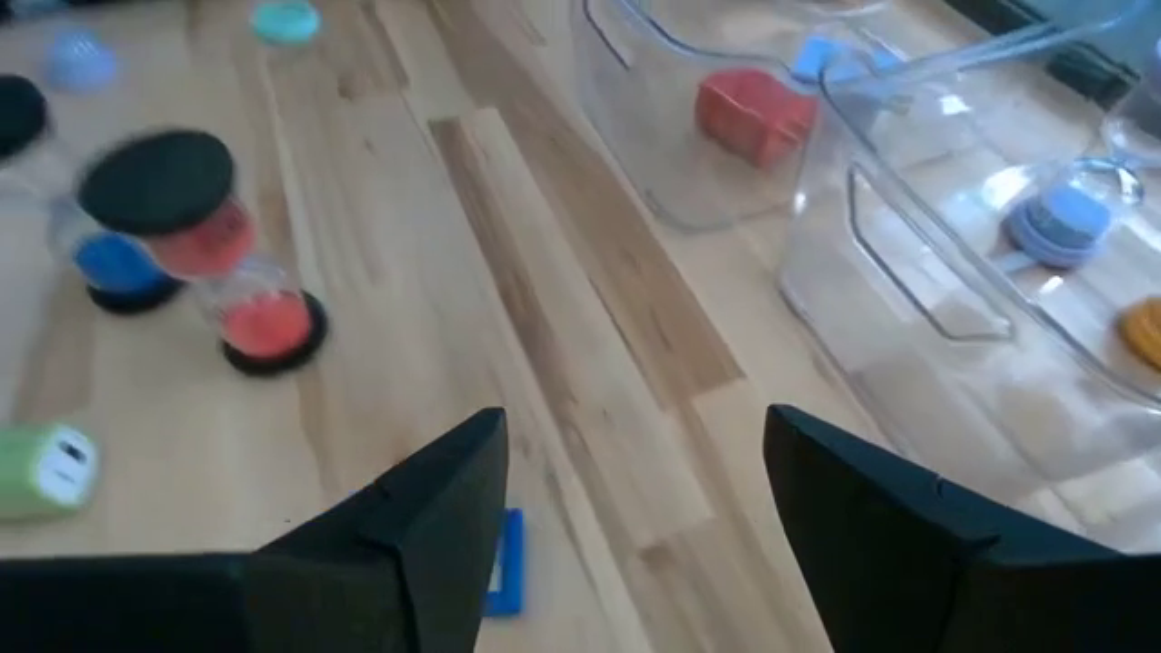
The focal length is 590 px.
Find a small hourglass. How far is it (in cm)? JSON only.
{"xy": [158, 182], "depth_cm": 18.9}
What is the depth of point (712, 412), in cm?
25.5
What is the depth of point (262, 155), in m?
0.341
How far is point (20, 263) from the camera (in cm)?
29.4
